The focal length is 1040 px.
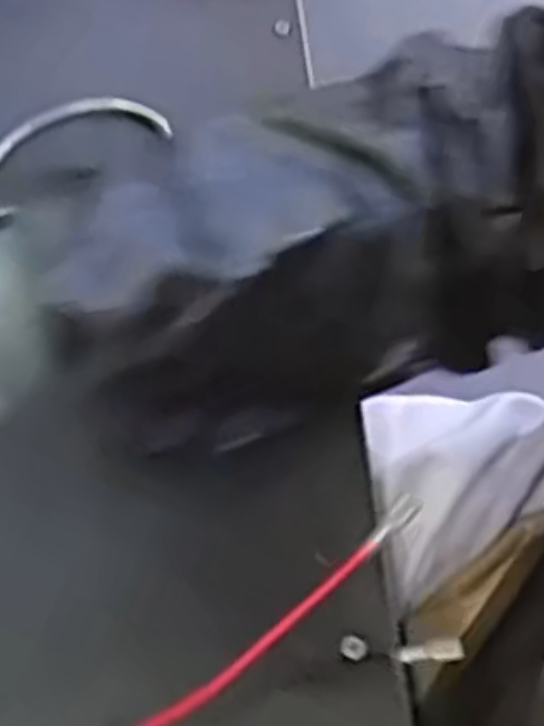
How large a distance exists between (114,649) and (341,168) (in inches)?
7.50

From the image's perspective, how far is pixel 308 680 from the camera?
376 millimetres

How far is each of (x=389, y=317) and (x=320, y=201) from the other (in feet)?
0.152

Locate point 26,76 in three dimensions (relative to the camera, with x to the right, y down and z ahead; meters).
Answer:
(-0.124, -0.144, 0.519)

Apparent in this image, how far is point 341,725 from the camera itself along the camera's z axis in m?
0.370

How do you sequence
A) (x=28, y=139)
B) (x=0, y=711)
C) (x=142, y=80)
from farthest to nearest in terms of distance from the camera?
(x=142, y=80) > (x=28, y=139) > (x=0, y=711)

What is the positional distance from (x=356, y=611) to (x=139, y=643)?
7.9cm

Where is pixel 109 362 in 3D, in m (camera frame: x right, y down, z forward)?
(-0.046, 0.000, 0.296)

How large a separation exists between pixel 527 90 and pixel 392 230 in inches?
2.46

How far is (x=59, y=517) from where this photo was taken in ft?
1.267

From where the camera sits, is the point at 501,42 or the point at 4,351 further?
the point at 501,42

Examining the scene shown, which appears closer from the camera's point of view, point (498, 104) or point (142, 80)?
point (498, 104)

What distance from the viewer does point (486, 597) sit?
410 mm

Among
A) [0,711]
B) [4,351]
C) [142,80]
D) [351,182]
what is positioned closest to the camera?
[4,351]

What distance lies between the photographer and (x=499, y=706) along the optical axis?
400 mm

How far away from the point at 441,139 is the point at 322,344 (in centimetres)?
7.3

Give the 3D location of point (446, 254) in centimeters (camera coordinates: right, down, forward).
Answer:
(5.4, -3.4, 32.5)

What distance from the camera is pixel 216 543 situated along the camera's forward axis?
38.6 cm

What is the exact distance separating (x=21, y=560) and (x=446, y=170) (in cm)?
20.7

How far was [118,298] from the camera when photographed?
28.9 centimetres

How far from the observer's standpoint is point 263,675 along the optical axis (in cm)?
37.4

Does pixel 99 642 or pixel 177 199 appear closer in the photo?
pixel 177 199

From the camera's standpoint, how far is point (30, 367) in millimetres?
289
